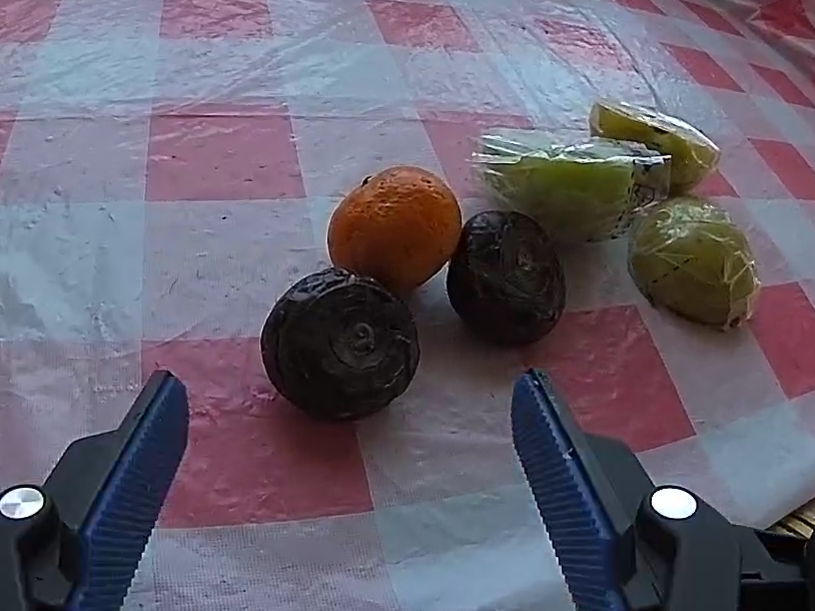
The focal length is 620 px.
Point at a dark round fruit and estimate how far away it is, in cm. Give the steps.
Position in the image: (337, 339)
Edges: (278, 301), (401, 393)
Size in the image = √((401 − 278)² + (393 − 301)²) = 154 px
True size ≈ 4.0 cm
Distance = focal length × true size / size in the image = 620 × 4.0 / 154 = 16.1 cm
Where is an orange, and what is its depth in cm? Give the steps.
Position in the image: (392, 229)
Edges: (343, 200), (452, 252)
Size in the image = √((452 − 343)² + (252 − 200)²) = 121 px
True size ≈ 3.5 cm
Distance = focal length × true size / size in the image = 620 × 3.5 / 121 = 17.9 cm
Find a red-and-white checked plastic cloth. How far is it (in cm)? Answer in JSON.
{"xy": [26, 44], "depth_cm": 25.7}
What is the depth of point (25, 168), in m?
0.204
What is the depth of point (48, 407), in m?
0.147
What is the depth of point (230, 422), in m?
0.156
